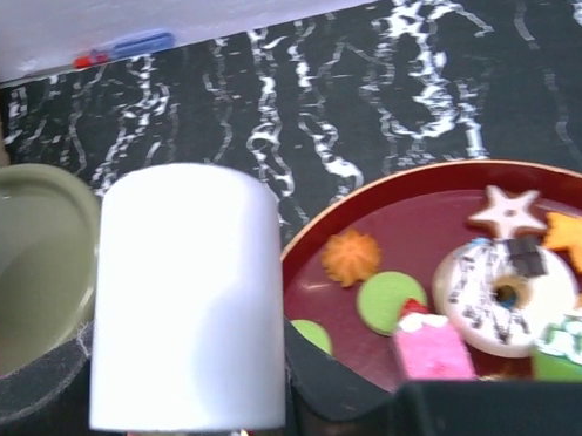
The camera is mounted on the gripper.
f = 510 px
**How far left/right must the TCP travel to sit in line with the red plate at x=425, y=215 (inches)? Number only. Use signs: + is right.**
+6.4

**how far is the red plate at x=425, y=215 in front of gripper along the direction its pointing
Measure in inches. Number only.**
6.8

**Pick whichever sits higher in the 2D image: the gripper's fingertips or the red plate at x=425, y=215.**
the red plate at x=425, y=215

